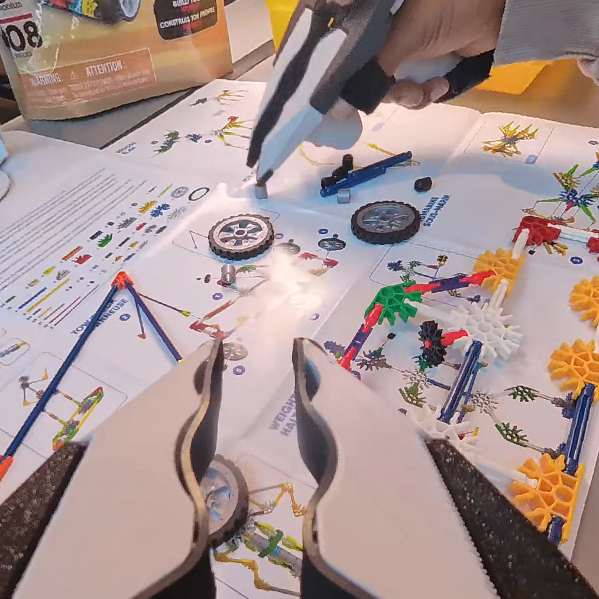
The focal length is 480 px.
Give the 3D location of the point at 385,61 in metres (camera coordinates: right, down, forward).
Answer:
(0.050, -0.138, 0.332)

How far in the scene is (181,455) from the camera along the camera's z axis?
0.086 meters

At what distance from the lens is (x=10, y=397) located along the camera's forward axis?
0.812 feet

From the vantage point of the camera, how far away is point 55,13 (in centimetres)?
48.8

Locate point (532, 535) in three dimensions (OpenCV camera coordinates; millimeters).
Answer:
(37, 38, 72)

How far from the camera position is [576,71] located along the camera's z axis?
511 mm

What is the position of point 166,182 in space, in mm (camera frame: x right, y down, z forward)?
(-112, -89, 413)

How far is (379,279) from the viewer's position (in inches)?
12.05

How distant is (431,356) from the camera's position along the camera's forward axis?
0.248 meters

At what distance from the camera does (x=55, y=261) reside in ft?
1.125

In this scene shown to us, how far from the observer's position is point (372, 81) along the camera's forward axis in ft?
1.093

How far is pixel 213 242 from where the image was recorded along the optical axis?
338mm
